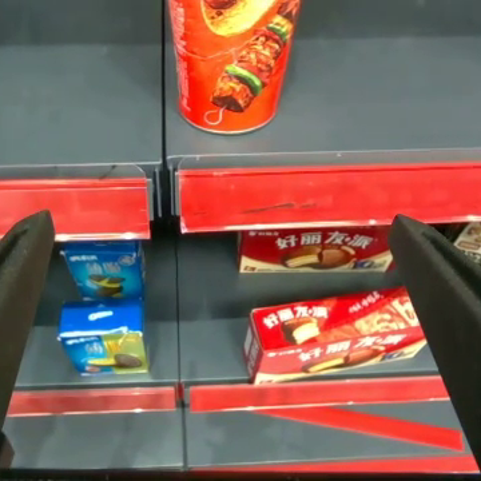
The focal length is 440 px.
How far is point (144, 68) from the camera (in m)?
0.34
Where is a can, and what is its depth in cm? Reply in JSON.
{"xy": [231, 32], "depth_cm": 23.8}
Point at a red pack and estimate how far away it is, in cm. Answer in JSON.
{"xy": [311, 338], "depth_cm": 51.9}
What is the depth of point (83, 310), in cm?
52.3
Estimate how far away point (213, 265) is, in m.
0.70
